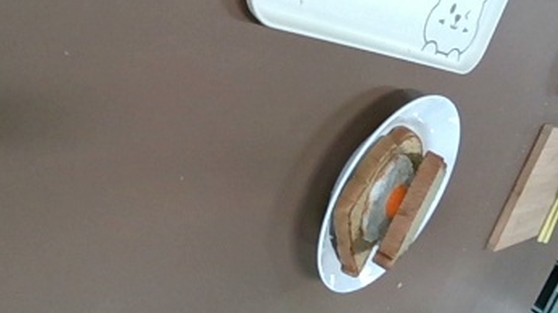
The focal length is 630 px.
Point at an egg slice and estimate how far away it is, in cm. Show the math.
Position in the image: (384, 197)
Edges: (364, 238), (405, 156)
Apparent size = √((405 - 364)² + (238 - 156)²) = 92 px
Real size ≈ 8.9 cm
Depth = focal length · real size / apparent size = 630 · 8.9 / 92 = 60.9 cm
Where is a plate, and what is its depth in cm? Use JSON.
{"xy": [431, 116], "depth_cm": 63.8}
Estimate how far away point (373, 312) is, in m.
0.811
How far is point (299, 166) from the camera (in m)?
0.538
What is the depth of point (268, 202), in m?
0.525
